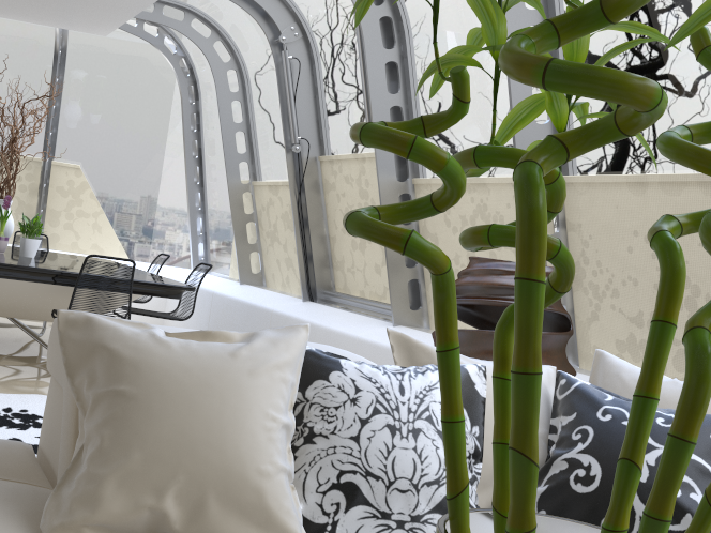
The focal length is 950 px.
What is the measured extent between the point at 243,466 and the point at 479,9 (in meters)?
1.37

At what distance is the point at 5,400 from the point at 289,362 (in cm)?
381

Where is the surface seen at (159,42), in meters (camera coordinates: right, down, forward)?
(-2.04, -2.33, 9.73)

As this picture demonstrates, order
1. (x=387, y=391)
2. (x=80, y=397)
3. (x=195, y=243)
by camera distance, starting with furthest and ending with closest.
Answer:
(x=195, y=243)
(x=387, y=391)
(x=80, y=397)

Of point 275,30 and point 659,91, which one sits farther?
point 275,30

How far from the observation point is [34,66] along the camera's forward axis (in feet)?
33.1

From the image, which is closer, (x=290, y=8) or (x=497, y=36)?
(x=497, y=36)

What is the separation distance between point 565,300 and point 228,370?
3.40 meters

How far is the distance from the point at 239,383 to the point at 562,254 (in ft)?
4.53

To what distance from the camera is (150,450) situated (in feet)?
6.48

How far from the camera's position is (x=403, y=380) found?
2342 millimetres

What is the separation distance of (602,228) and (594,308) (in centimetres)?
44

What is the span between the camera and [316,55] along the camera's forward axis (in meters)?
7.61

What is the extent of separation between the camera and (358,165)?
7128 millimetres

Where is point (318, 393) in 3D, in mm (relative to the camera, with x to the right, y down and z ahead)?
(-89, 304, 2279)

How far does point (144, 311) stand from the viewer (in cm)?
772

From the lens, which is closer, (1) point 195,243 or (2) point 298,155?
(2) point 298,155

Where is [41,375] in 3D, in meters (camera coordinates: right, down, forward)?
(-2.21, 0.77, 6.60)

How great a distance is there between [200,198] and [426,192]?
504cm

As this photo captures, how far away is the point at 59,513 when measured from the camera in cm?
196

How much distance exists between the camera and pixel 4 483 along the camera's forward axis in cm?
226

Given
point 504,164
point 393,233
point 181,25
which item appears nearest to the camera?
point 393,233

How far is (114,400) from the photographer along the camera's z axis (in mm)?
2039
